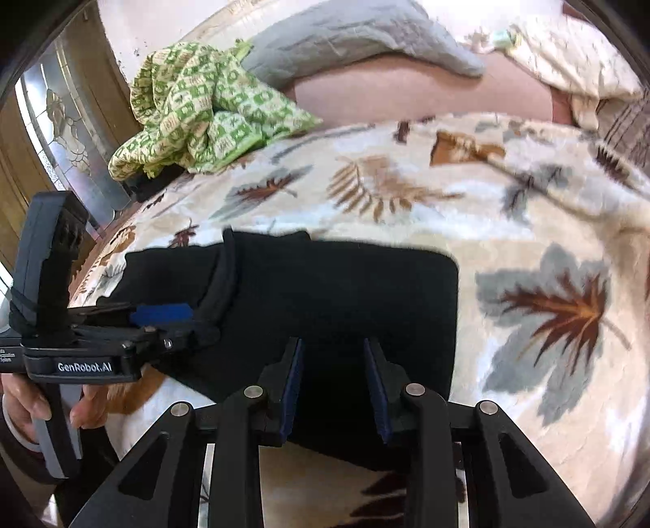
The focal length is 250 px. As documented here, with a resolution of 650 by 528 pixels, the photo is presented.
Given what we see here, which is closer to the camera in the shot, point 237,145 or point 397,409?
point 397,409

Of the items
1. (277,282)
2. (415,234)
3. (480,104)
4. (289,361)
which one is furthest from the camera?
(480,104)

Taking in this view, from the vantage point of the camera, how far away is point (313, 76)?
45.2 centimetres

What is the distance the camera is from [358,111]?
0.473m

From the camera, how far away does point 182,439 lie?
0.166 feet

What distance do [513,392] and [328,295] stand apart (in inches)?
4.99

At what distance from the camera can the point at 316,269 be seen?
6.34 inches

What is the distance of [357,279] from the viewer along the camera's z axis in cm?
15.0

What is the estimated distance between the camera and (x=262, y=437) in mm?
64

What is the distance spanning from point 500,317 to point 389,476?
118 mm

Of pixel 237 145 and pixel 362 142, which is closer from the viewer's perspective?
pixel 362 142

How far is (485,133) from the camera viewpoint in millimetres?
309

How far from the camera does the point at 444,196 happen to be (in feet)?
0.759

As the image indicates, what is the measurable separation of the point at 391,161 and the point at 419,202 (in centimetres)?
11.2

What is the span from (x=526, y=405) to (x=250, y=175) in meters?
0.477

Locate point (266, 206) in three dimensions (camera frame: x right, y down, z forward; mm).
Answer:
(-85, -96, 309)

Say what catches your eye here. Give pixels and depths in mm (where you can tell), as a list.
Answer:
- pants (349,293): 147 mm
- grey pillow (349,36)

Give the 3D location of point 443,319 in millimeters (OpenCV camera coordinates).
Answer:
(61, 22, 126)
